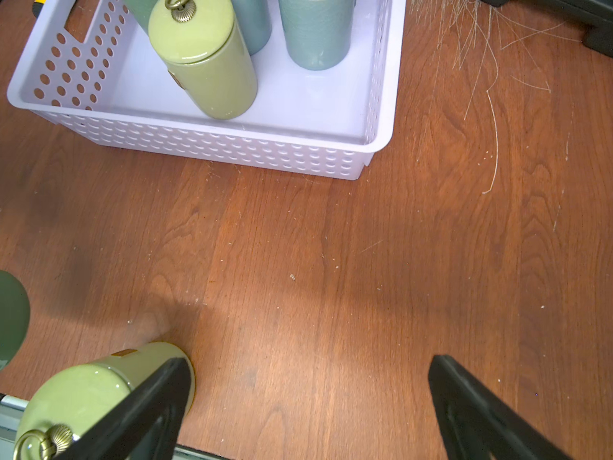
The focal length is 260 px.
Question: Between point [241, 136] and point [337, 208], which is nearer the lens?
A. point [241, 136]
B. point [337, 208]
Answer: A. point [241, 136]

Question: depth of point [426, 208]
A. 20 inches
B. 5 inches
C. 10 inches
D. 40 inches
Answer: C. 10 inches

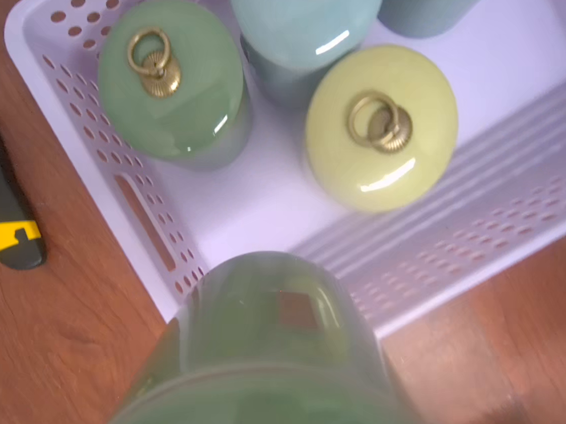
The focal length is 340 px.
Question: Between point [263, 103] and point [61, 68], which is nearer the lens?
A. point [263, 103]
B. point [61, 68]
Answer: B. point [61, 68]

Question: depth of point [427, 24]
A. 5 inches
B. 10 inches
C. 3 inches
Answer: B. 10 inches

